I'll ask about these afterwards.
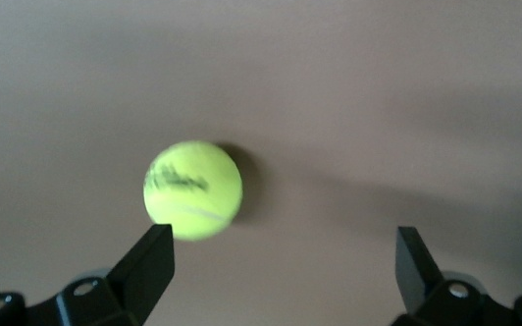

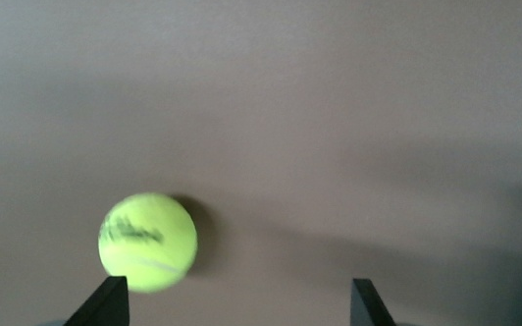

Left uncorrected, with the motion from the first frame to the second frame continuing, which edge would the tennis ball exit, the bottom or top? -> bottom
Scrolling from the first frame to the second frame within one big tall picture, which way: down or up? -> up
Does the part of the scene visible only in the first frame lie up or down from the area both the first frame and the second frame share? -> down
